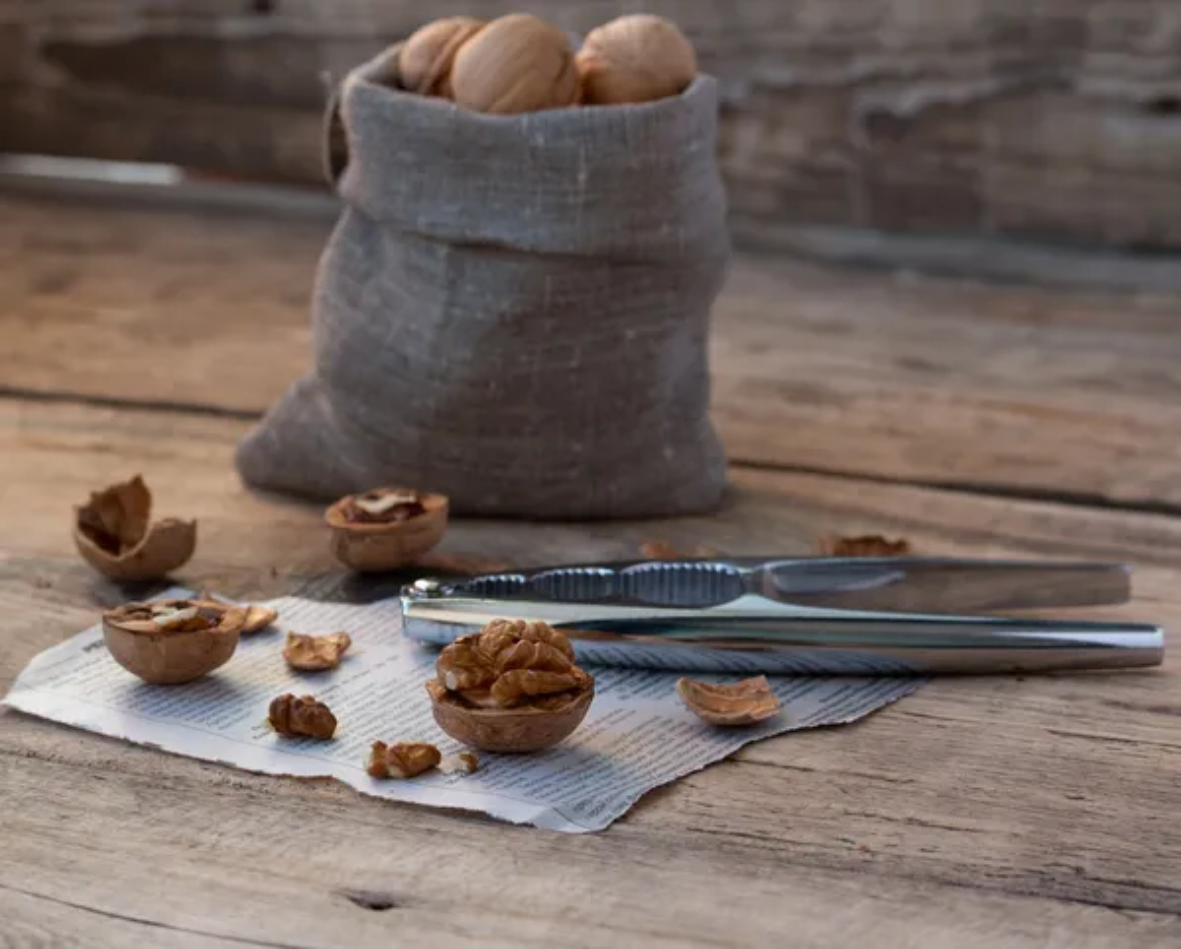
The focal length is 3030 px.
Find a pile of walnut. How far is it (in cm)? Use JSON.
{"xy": [544, 62], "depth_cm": 86.1}
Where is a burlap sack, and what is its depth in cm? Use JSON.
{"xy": [510, 310], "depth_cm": 87.5}
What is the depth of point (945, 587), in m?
0.815
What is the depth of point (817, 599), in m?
0.801
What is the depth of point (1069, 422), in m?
0.997
